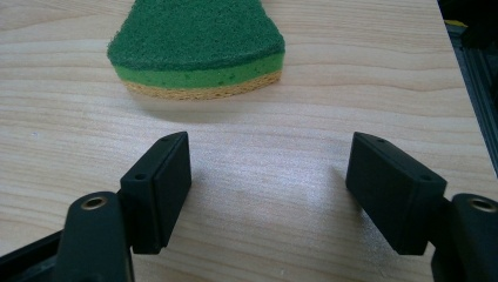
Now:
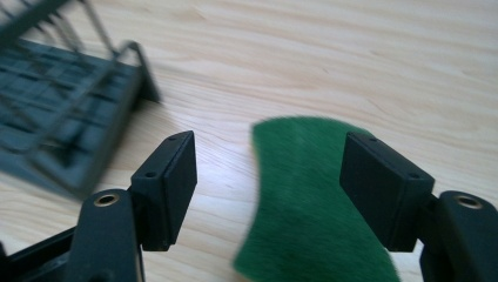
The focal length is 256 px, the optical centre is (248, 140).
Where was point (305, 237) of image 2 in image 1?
[185, 18]
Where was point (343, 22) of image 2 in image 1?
out of view
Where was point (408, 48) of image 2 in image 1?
out of view
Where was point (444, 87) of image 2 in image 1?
out of view
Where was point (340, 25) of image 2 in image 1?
out of view
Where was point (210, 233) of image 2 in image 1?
[102, 67]
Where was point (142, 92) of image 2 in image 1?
out of view
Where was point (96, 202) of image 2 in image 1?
on the gripper
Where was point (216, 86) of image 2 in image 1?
out of view
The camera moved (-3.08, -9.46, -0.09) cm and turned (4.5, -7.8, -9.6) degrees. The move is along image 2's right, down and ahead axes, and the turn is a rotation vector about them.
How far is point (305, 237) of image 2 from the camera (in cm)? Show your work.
In image 1: (185, 18)
Lens distortion: small
With the camera's turn undone = (185, 18) rotated by (-4.5, 7.8, 9.6) degrees = (241, 38)
Disparity in y = 38 - 237 = -199 px
Pixels from centre = 38 - 140 = -102 px
Depth = (focal length * move down - pixels from centre * move ahead) / disparity = (256 * (-9.46) - (-102) * (-0.09)) / (-199) = (-2421.76 - 9.18) / (-199) = -2430.94 / (-199) = 12.2 cm
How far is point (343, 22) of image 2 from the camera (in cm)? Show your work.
In image 1: out of view, so can't triangulate
Depth ~ 26.2 cm
